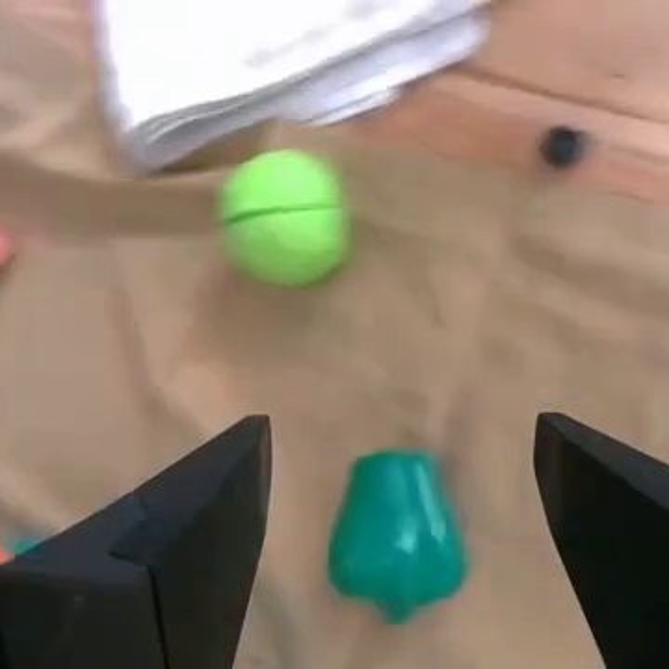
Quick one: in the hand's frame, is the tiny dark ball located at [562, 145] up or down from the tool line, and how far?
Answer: The gripper should go 4.3 centimetres up.
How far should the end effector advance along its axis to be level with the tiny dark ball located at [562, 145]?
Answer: 13.3 centimetres ahead.
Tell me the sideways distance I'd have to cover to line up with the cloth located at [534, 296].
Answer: About 5.8 centimetres to the right.
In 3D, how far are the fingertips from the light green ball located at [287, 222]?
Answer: roughly 13.1 centimetres
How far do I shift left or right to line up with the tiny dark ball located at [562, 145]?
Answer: 6.6 centimetres to the right, roughly.
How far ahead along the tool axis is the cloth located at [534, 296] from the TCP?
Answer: Approximately 12.1 centimetres.
